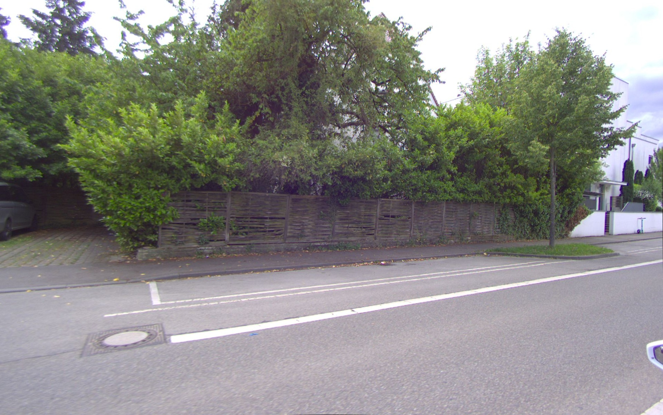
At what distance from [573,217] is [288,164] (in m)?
19.2

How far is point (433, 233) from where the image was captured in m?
14.2

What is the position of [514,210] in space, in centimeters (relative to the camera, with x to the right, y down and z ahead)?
(908, 1, 1713)

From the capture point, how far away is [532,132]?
1355 cm

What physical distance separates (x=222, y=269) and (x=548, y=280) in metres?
7.42

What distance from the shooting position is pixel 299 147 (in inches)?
381

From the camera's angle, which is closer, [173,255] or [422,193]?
[173,255]

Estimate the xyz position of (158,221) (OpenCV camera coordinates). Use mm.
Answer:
(-4604, 299, 8915)

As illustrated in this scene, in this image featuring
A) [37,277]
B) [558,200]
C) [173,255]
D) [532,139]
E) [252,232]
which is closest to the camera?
[37,277]

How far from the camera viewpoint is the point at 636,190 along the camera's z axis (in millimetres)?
29857

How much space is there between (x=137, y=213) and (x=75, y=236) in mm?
5799

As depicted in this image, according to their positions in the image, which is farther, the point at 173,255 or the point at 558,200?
the point at 558,200

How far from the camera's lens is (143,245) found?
8.74m

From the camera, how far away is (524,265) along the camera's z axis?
978 centimetres

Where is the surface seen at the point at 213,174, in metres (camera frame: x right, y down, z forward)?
(-3.20, -0.92, 9.05)

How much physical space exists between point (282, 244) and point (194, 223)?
3.12 m

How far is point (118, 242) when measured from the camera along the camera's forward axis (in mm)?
10954

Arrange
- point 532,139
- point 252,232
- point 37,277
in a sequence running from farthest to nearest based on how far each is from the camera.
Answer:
1. point 532,139
2. point 252,232
3. point 37,277

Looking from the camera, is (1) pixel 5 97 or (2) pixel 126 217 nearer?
(2) pixel 126 217

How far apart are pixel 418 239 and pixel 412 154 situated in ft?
10.6

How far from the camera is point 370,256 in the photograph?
33.9 feet

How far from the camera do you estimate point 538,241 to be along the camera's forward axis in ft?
52.0

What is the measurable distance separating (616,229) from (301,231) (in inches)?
999
